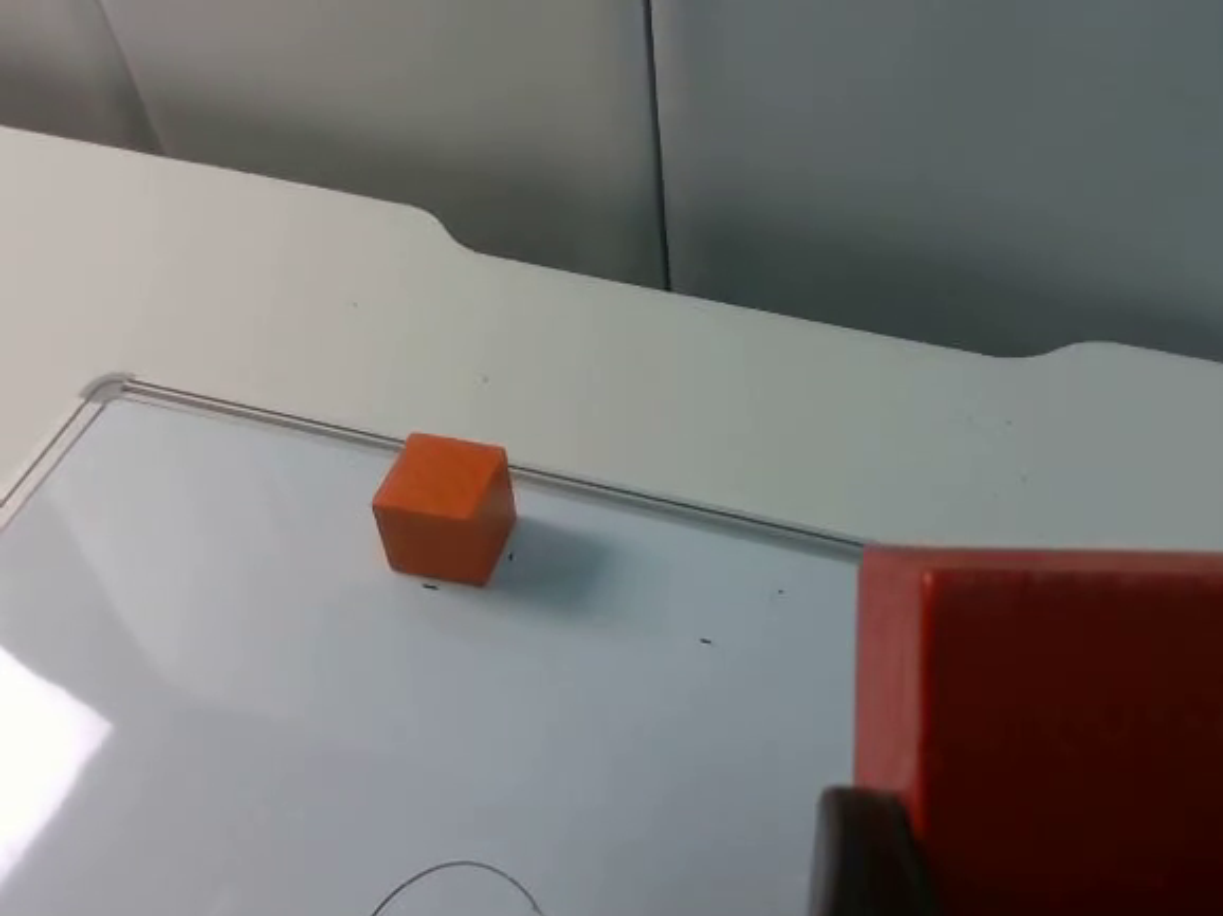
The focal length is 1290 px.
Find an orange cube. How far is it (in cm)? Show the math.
Pixel: (445, 510)
Edges: (432, 577), (456, 438)
Apparent size = √((456 - 432)² + (577 - 438)²) = 141 px
True size ≈ 6.9 cm
Distance from the camera = focal length · true size / apparent size = 1290 · 6.9 / 141 = 63.1 cm
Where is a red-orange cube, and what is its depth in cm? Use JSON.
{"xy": [1109, 764], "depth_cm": 10.3}
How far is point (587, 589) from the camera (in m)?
0.63
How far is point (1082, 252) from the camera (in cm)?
72.7
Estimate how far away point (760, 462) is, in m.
0.69
